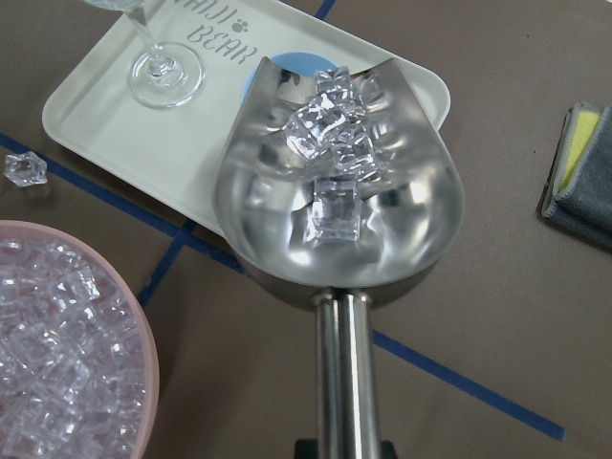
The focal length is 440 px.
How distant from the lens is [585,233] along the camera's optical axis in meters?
0.357

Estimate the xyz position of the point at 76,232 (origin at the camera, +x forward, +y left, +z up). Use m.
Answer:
(0.361, 0.189, -0.004)

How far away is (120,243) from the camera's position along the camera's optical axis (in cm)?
35.8

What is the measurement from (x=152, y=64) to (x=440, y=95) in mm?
263

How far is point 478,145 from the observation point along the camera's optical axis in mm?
387

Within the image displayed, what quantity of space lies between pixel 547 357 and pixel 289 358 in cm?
19.4

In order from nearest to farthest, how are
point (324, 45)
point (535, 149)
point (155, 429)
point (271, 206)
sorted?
point (271, 206)
point (155, 429)
point (535, 149)
point (324, 45)

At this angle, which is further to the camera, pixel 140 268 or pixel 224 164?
pixel 140 268

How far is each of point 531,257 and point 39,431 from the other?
1.187ft

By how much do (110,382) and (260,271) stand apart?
168mm

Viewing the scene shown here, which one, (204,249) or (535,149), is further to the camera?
(535,149)

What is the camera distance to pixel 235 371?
328mm

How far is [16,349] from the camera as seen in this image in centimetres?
27.0

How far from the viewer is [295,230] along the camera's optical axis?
16.6 centimetres

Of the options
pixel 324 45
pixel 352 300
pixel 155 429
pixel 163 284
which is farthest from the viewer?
pixel 324 45

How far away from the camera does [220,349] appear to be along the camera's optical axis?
0.332 metres

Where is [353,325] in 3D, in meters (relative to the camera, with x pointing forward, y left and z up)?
(0.133, -0.014, -0.029)

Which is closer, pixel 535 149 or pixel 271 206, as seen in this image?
pixel 271 206

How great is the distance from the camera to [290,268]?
0.151 meters

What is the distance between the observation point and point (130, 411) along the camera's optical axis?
0.255 meters

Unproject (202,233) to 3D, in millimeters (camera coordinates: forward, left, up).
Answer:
(361, 86, -5)

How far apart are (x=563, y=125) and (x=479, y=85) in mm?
82

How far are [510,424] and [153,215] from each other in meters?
0.316
